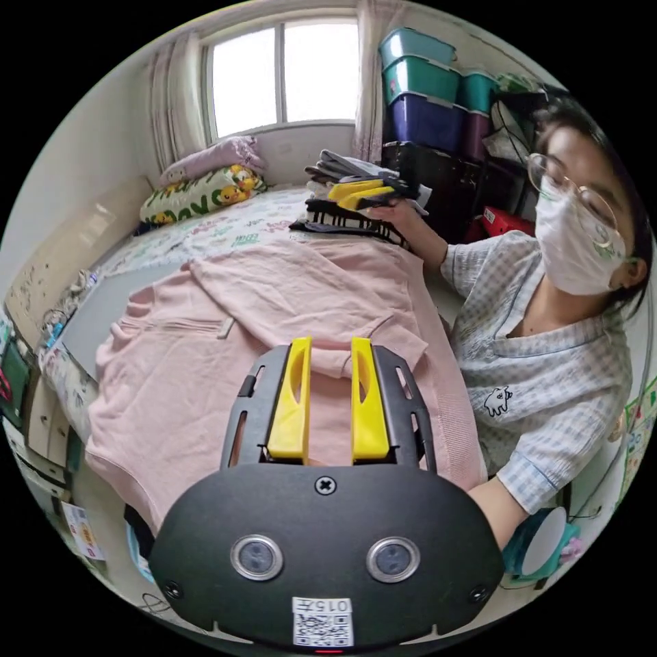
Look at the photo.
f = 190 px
the depth at the spot at x=199, y=299 in centimeters? -> roughly 61.4 centimeters
the depth at the spot at x=224, y=397 in centimeters? -> roughly 39.1 centimeters
the depth at the spot at x=257, y=211 in centimeters? -> roughly 137.7 centimeters
